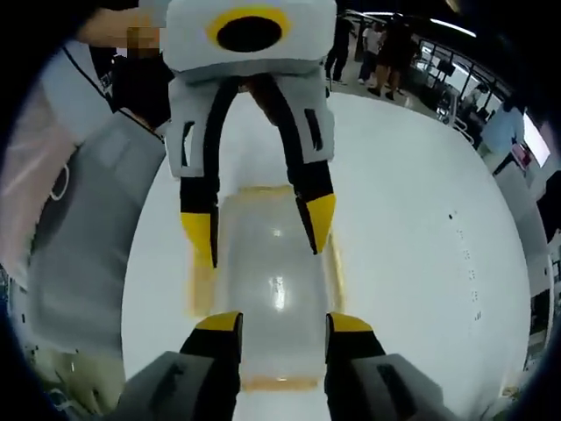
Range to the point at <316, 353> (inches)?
6.6

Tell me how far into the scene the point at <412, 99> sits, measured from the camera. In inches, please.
91.1

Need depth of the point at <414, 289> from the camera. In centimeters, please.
19.6

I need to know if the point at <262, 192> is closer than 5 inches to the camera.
Nope.

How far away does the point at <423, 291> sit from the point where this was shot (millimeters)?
193

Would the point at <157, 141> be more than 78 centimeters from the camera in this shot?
Nope.

